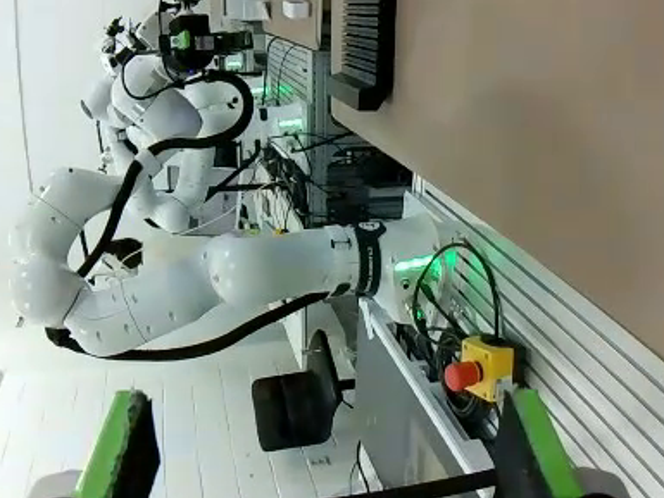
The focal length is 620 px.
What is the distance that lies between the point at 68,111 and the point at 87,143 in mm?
331

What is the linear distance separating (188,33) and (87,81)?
4.338 meters

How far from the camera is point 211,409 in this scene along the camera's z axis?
3.896 m

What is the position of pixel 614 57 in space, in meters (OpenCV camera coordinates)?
(0.202, -0.133, 0.395)

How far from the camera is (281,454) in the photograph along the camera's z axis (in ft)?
11.572

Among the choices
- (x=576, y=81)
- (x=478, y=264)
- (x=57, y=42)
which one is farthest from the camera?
(x=57, y=42)

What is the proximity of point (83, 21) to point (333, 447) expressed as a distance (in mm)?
3743

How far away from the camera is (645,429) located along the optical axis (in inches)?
22.77

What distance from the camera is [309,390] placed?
3.156 m

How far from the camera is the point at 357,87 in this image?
0.846 metres

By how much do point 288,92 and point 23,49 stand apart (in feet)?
10.827

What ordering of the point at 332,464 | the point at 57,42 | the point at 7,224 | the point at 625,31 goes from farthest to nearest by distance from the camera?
the point at 7,224 → the point at 57,42 → the point at 332,464 → the point at 625,31

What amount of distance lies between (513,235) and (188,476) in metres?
3.174

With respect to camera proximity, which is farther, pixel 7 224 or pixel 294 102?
pixel 7 224

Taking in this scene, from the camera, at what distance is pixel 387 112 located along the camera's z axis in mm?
857

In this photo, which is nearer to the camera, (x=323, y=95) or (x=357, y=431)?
(x=357, y=431)

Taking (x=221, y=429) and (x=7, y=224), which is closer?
(x=221, y=429)

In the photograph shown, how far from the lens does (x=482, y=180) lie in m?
0.608

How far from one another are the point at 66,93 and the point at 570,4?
197.88 inches

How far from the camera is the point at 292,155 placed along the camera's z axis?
218.7 cm

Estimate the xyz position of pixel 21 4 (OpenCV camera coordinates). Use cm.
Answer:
(-249.2, -196.0, 428.9)

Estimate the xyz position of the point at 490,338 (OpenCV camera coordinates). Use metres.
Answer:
(0.230, 0.131, 0.875)

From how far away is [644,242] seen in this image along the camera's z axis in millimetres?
386
